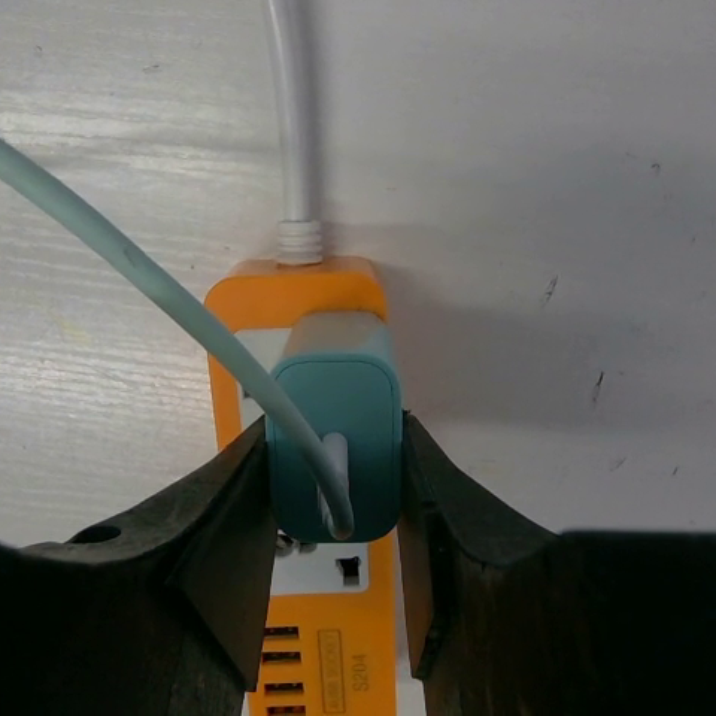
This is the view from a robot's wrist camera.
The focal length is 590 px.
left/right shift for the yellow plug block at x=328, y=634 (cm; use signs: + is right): -0.4
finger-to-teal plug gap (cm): 2.9
